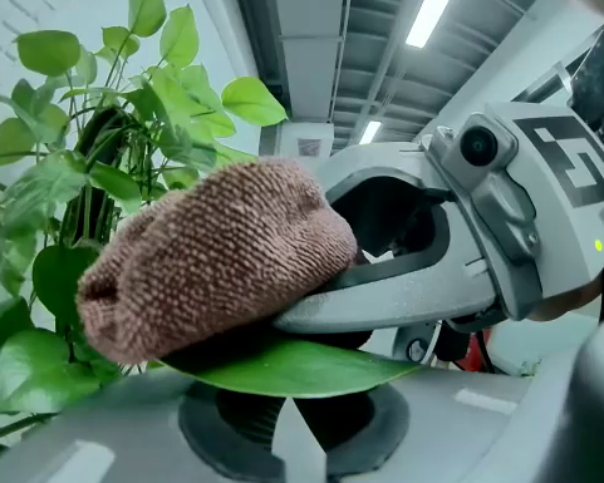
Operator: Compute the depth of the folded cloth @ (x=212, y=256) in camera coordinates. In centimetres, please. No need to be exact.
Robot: About 5 centimetres.
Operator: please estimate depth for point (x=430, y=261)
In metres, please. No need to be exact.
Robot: About 0.08 metres.
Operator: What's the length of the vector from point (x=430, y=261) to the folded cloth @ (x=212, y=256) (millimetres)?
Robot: About 95 millimetres.
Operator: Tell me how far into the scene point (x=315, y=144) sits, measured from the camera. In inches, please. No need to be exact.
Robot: About 105 inches.
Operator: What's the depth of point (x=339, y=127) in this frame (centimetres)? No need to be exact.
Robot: About 303 centimetres.
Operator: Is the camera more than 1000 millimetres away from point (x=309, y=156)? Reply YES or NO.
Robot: YES.
